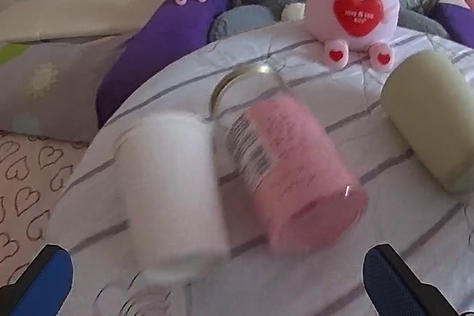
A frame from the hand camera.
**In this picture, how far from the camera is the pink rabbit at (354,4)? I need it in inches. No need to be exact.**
The camera is 13 in from the pink rabbit at (354,4).

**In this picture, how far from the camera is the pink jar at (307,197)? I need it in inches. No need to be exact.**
The camera is 7 in from the pink jar at (307,197).

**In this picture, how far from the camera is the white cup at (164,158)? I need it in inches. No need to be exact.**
The camera is 8 in from the white cup at (164,158).

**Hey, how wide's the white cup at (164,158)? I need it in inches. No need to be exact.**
Best guess: 2 in.

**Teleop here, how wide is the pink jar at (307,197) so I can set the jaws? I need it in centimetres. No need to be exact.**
Maybe 6 cm.

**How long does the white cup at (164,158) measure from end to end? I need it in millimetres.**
That's around 109 mm.

